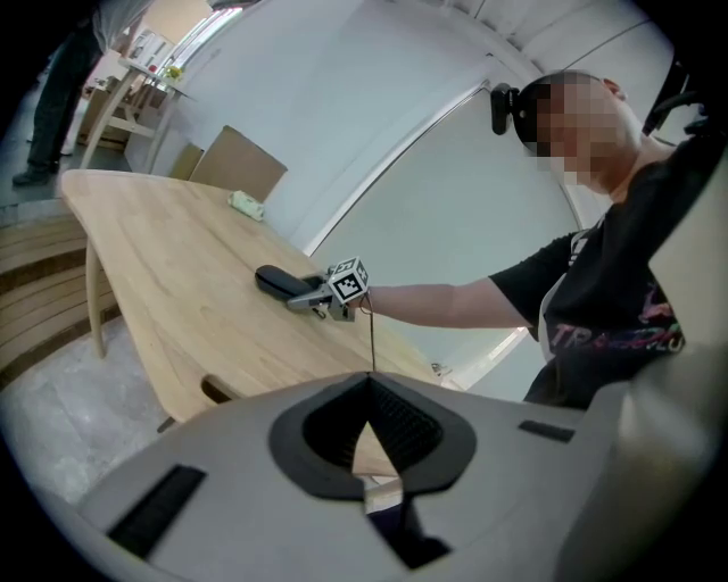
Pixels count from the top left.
Depth-wise, how much farther is the spot at (424, 268) than the spot at (281, 224)? Use centimetres. Number only.
22.8

Depth reading at the spot at (250, 150)? Use centimetres. Number only.
68.2

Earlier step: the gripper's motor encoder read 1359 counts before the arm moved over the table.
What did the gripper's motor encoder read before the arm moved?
It read 1359 counts.

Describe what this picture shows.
A fisheye view past a grey and black gripper shows a person in a black T-shirt with a head-mounted camera, reaching over a wooden table with a device that has a patterned marker cube on it.

What depth would a depth sensor at the camera report for the case at (275, 280)? Use centimetres. Number only.
37.3

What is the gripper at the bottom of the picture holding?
It doesn't appear to be holding anything.

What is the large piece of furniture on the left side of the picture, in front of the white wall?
It is a light wooden table.

